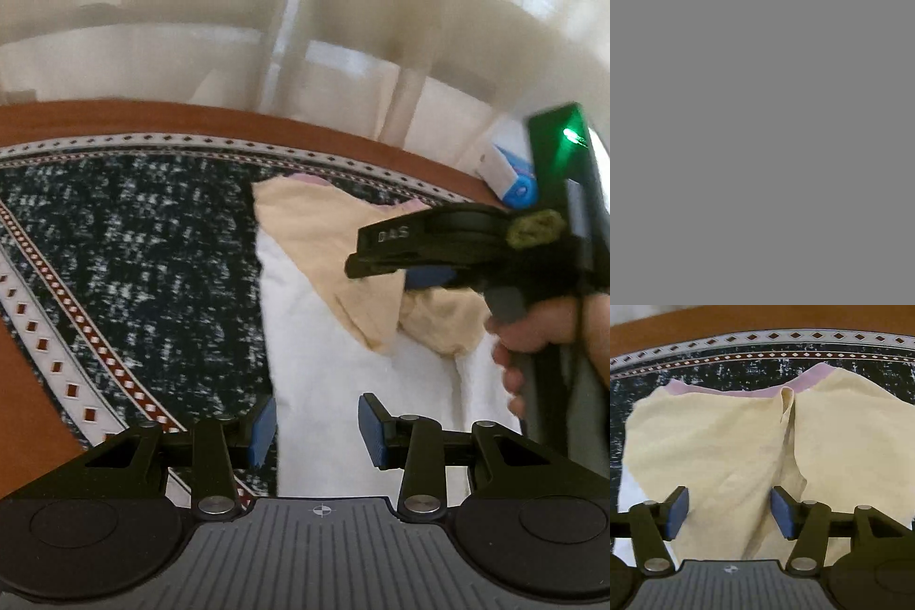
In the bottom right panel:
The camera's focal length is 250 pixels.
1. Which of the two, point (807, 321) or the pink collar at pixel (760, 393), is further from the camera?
point (807, 321)
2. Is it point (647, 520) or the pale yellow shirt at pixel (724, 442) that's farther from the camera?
pale yellow shirt at pixel (724, 442)
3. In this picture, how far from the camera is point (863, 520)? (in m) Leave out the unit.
0.084
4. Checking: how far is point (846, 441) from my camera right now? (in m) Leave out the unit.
0.170
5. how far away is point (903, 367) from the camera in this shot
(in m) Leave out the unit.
0.204
